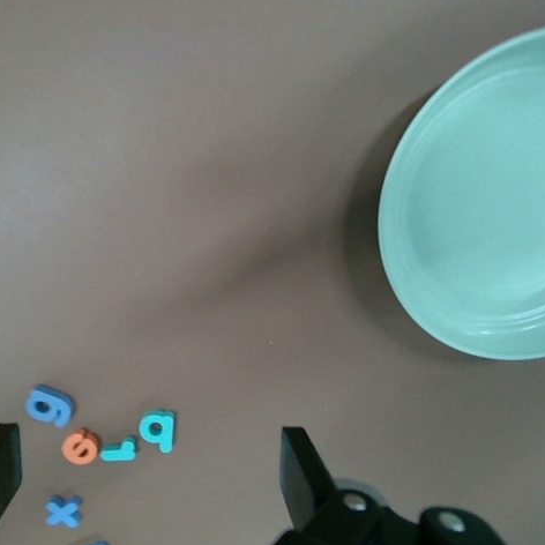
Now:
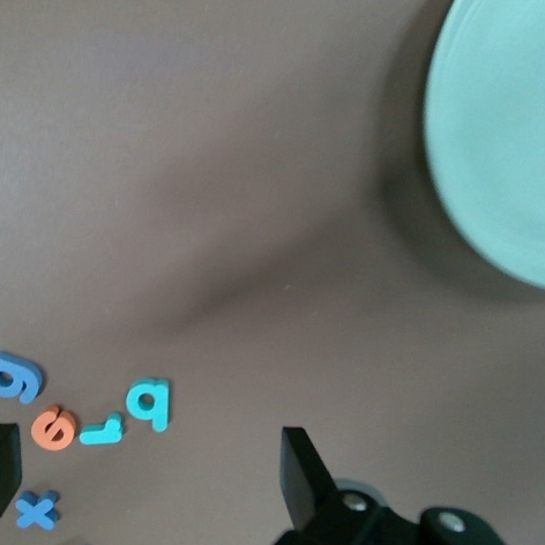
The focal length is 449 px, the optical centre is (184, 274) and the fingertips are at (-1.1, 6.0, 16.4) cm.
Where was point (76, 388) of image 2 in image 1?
[99, 415]
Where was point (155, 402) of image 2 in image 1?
[162, 429]
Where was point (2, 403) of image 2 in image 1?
[39, 425]
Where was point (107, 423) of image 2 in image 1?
[123, 444]
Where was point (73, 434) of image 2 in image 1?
[96, 452]
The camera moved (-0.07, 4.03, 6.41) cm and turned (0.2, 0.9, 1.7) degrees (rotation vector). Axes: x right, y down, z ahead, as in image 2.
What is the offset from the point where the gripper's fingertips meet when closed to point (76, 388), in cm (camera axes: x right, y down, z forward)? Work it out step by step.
Same point in image 1: (99, 415)
Lens distortion: small
With the camera's turn undone = (99, 415) rotated by (-0.2, -0.9, -1.7) degrees = (96, 420)
Shift in y = 420 - 388 = 32 px
Pixels from centre = 420 - 274 = 146 px
Depth = (focal length · move down - pixels from centre · move ahead) / shift = (449 · 4.03 - 146 · 6.41) / 32 = (1809.47 - 935.86) / 32 = 873.61 / 32 = 27.3 cm
Right of the camera = (x - centre x) · depth / focal length = (76 - 184) · 27.3 / 449 = -6.6 cm
Down from the camera = (y - centre y) · depth / focal length = (388 - 274) · 27.3 / 449 = 6.9 cm
Offset = (right, down, depth) - fingertips = (-6.6, 6.9, 27.3) - (-1.1, 6.0, 16.4) = (-5.5, 0.9, 10.9) cm
Between the fingers? no
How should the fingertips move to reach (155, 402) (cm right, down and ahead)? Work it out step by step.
Same point in image 1: (162, 429)
Lens distortion: small
With the camera's turn undone = (162, 429) rotated by (-0.2, -0.9, -1.7) degrees = (160, 432)
Shift in y = 432 - 402 = 30 px
Pixels from centre = 432 - 274 = 158 px
Depth = (focal length · move down - pixels from centre · move ahead) / shift = (449 · 4.03 - 158 · 6.41) / 30 = (1809.47 - 1012.78) / 30 = 796.69 / 30 = 26.6 cm
Right of the camera = (x - centre x) · depth / focal length = (155 - 184) · 26.6 / 449 = -1.7 cm
Down from the camera = (y - centre y) · depth / focal length = (402 - 274) · 26.6 / 449 = 7.6 cm
Offset = (right, down, depth) - fingertips = (-1.7, 7.6, 26.6) - (-1.1, 6.0, 16.4) = (-0.6, 1.6, 10.2) cm
Between the fingers? no
